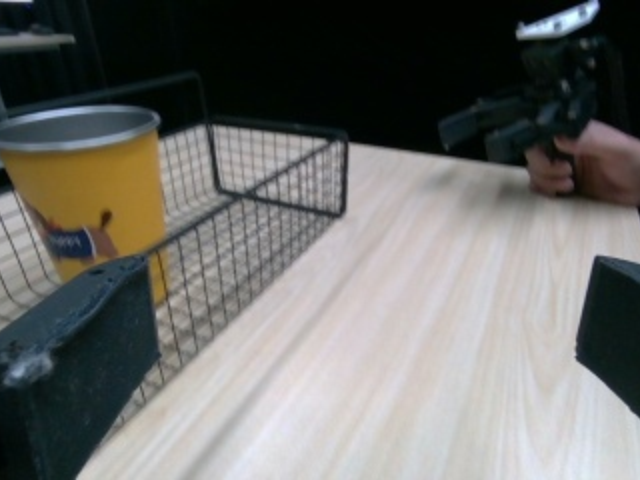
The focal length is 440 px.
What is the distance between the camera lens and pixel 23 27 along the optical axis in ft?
5.938

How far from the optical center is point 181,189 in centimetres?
46.2

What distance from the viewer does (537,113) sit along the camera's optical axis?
1.328ft

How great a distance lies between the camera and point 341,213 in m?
0.397

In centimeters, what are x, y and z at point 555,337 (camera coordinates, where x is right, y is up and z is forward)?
(14.0, -5.8, 25.5)

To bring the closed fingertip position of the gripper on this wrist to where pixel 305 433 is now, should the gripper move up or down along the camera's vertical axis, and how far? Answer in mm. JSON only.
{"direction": "down", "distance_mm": 82}

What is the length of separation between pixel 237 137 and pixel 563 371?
0.532 metres

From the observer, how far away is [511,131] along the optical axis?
35.0 centimetres

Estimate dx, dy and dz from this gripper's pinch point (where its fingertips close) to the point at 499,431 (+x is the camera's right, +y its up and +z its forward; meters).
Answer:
(0.071, -0.081, 0.085)

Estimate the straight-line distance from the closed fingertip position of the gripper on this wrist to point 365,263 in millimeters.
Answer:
220

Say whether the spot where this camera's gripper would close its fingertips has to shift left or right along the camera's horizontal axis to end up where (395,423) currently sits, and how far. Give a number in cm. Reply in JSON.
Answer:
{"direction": "right", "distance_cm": 2.4}

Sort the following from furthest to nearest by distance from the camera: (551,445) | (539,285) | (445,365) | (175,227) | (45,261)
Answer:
(175,227) → (45,261) → (539,285) → (445,365) → (551,445)

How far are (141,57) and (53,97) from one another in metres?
1.033

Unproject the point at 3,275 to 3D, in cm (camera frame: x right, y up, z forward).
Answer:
(-23.2, -2.6, 32.0)

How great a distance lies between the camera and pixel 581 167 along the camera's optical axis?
0.416 meters

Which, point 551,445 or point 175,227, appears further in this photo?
point 175,227

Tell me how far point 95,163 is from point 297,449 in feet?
0.539

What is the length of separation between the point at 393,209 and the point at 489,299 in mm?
152

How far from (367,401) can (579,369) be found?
4.64 inches

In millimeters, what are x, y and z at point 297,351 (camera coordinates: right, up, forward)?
(-13, -63, 248)

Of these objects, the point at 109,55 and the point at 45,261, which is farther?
the point at 109,55

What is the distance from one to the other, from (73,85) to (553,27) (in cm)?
244.7

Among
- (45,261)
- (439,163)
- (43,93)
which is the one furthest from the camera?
(43,93)

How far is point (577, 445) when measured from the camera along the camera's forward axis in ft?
0.629

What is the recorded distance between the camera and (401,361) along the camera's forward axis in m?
0.240

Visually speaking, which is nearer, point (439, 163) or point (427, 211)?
point (427, 211)

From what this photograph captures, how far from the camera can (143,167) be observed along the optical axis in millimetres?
232
